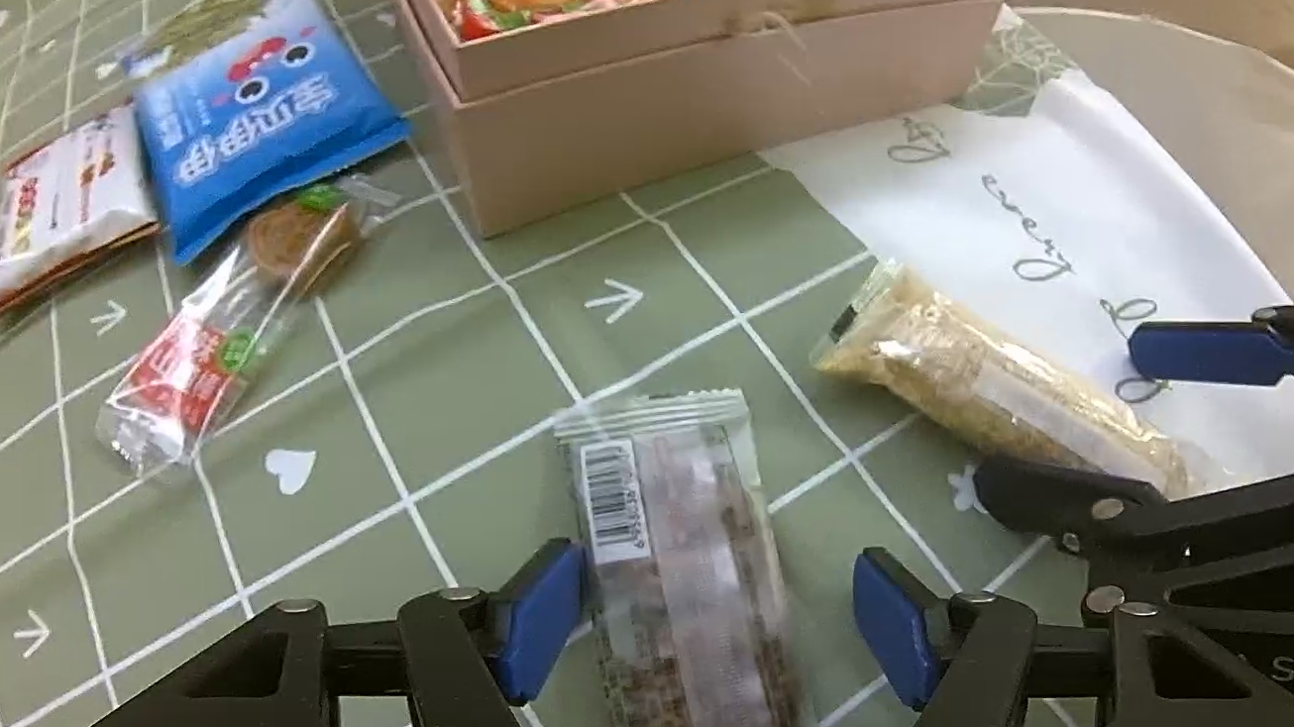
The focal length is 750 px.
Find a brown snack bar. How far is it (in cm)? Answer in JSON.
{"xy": [684, 572], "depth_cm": 14.7}
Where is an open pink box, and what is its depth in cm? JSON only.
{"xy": [713, 127], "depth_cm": 22.3}
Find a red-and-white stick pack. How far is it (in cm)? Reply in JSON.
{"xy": [188, 394], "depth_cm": 17.2}
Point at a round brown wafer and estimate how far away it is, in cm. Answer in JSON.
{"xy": [307, 236], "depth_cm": 19.7}
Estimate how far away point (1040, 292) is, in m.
0.22
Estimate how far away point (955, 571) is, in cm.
17.1
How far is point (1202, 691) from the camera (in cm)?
7.0
